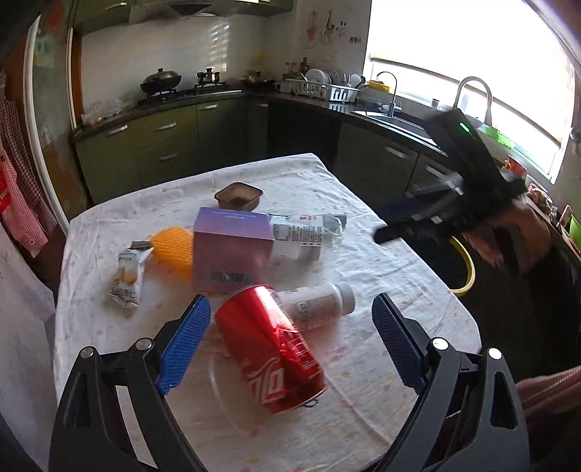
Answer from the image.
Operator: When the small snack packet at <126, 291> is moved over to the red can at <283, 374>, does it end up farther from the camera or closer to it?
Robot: closer
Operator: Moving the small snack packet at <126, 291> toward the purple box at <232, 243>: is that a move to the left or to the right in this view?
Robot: right
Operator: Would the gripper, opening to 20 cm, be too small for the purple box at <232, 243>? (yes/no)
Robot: no
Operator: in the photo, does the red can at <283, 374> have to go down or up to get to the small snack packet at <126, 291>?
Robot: up
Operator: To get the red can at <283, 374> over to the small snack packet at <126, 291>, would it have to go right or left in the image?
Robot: left
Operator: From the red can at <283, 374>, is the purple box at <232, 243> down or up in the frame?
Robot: up
